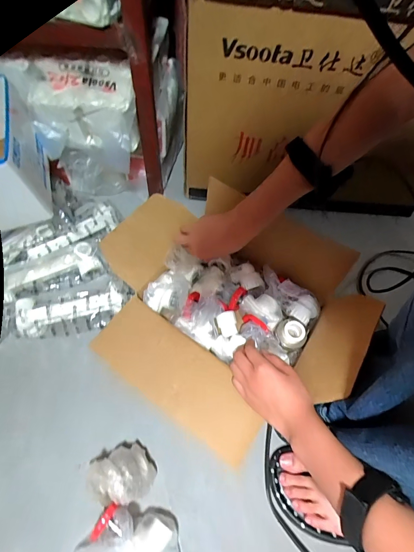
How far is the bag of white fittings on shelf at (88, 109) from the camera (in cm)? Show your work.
Edge pixels: (105, 61), (105, 170)
Physical span ≈ 18.0 cm
Apparent span = 170 - 61 = 109 px
Focal length ≈ 310 px
Depth = focal length * physical span / apparent span = 310 * 18.0 / 109 = 51.2 cm
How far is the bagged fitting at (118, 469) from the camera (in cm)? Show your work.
Edge pixels: (87, 474), (157, 473)
Physical span ≈ 9.3 cm
Apparent span = sqrt((157 - 87)^2 + (474 - 473)^2) = 70 px
Depth = focal length * physical span / apparent span = 310 * 9.3 / 70 = 41.2 cm
